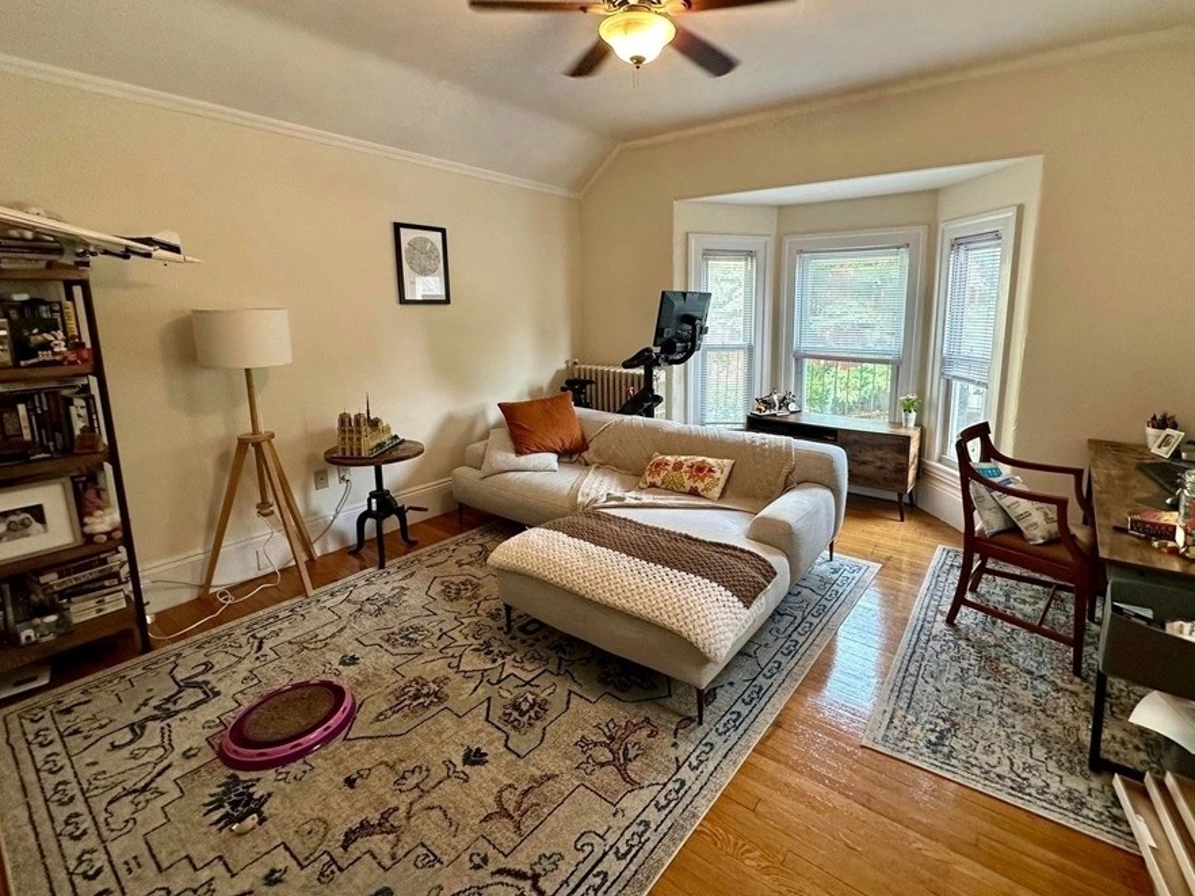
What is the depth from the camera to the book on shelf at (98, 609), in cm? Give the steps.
Edge pixels: (69, 613), (127, 601)
Physical size parallel to the image plane: about 25.5 cm
Size in the image = sqrt((127 - 69)^2 + (613 - 601)^2) = 59 px
Focal length: about 530 px
Distance = focal length * physical size / size in the image = 530 * 25.5 / 59 = 229.1 cm
